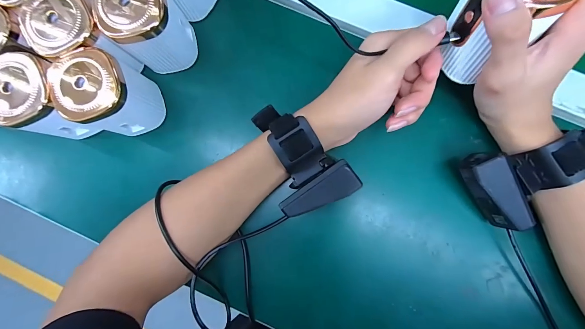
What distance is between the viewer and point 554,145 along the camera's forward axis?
0.694 ft

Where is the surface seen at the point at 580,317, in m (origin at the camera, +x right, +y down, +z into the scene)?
(0.254, 0.135, 0.240)

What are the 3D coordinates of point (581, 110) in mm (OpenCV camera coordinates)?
(270, -50, 255)

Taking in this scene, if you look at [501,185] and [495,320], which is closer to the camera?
[501,185]

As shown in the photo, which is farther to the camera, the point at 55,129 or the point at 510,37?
the point at 55,129

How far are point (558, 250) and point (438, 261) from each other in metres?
0.095

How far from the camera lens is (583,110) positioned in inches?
10.02

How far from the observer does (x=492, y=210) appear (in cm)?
23.6

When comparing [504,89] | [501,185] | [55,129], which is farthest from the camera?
[55,129]

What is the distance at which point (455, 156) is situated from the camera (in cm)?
27.2

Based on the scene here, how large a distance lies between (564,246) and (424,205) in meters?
0.110

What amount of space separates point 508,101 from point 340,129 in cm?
12.2

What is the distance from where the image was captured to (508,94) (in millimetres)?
194

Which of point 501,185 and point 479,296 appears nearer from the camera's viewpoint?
point 501,185

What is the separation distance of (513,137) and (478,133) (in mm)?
39

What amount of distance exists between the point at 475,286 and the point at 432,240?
55 mm

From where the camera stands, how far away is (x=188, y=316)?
32.0 cm

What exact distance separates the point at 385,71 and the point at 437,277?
0.213 meters

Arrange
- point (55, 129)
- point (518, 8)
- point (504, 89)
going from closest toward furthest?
point (518, 8) → point (504, 89) → point (55, 129)

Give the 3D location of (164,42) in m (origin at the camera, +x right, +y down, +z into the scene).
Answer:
(-0.118, -0.112, 0.250)

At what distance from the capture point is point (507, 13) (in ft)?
0.530

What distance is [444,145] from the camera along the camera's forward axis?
0.274 meters

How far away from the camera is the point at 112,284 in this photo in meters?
0.197
